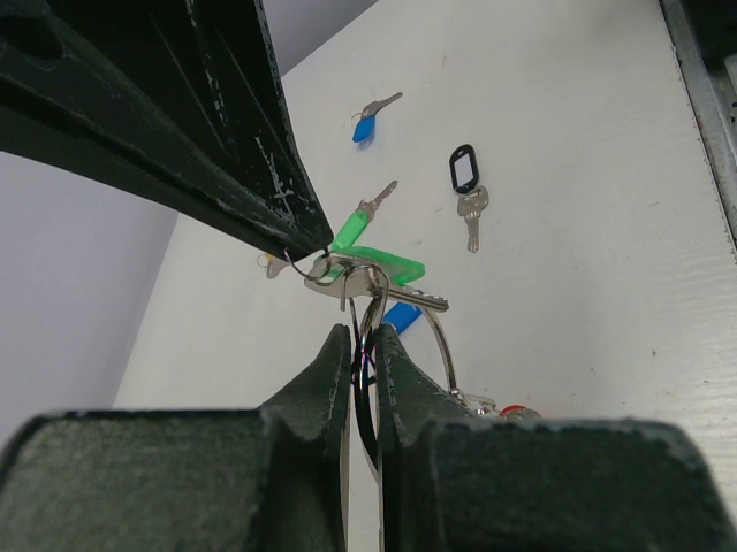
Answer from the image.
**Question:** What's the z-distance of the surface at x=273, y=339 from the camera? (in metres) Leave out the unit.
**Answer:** 0.432

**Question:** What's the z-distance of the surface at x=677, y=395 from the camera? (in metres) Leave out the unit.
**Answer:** 0.203

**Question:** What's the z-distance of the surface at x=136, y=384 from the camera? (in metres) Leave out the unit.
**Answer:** 0.606

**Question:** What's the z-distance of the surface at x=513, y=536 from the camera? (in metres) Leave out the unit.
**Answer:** 0.032

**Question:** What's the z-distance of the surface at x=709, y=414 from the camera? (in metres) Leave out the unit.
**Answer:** 0.192

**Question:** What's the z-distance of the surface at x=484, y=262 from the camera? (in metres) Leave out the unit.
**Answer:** 0.305

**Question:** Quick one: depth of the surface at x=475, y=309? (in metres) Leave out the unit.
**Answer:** 0.294

